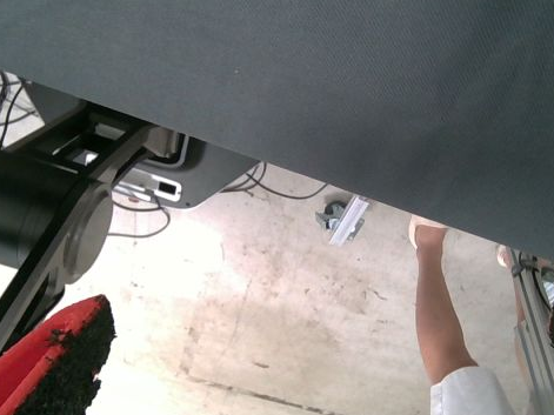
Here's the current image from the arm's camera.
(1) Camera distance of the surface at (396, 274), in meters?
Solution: Roughly 1.48 meters.
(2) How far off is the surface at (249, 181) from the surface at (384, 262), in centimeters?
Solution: Roughly 51 centimeters.
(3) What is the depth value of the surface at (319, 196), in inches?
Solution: Roughly 52 inches.
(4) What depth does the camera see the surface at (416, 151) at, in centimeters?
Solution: Roughly 18 centimeters.
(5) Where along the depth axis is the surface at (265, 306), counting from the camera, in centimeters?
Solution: Roughly 172 centimeters.
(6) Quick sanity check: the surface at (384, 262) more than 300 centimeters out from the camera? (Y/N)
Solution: N.
